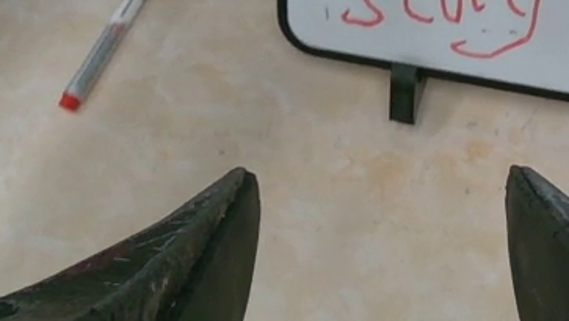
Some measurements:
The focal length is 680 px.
Can you tell how far the spot at pixel (107, 292) is from the camera? (in cm) Answer: 8.8 cm
Check if the spot at pixel (154, 28) is closer to camera than the spot at pixel (483, 295). Return a boolean. Answer: false
How much deeper does the spot at pixel (419, 110) sit in the image than the spot at pixel (568, 210)? (in cm) Answer: 24.4 cm
Please tell me the depth of the spot at pixel (297, 174) as seen from the camera. (in cm) Answer: 35.9 cm
what depth is the spot at pixel (444, 318) at
(in cm) Answer: 32.2 cm
